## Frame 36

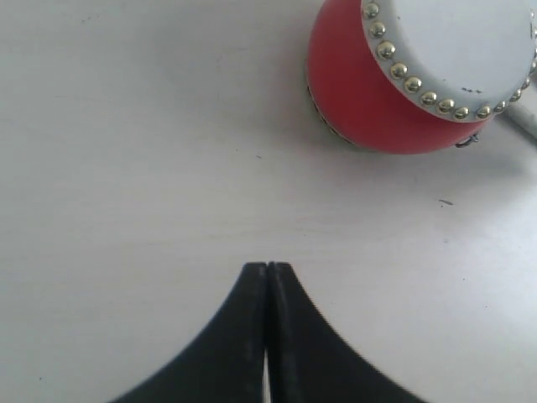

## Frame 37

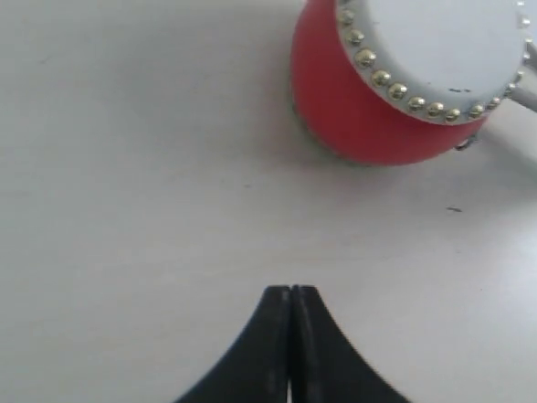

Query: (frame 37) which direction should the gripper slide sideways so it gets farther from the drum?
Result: Left.
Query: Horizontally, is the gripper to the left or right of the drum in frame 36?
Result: Left.
